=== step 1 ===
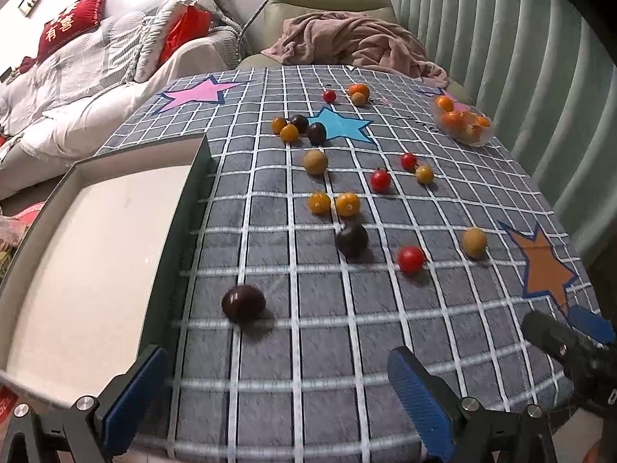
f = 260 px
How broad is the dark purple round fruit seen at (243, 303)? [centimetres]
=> Roughly 3 cm.
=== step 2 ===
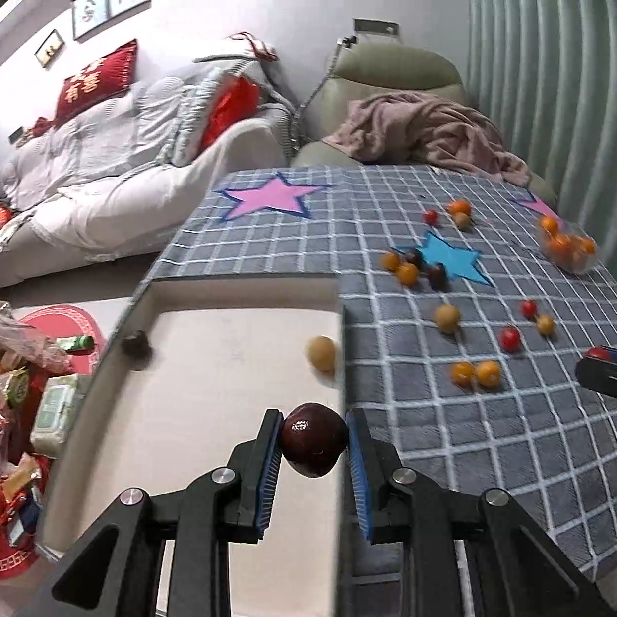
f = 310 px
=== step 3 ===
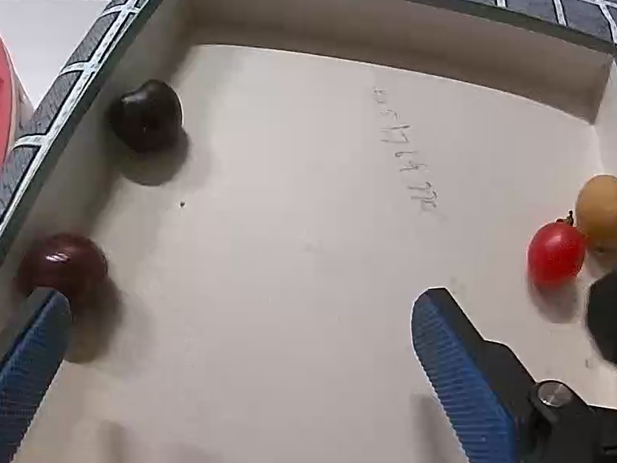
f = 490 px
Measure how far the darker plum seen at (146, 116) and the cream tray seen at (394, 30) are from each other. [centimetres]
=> Looks like 11 cm.
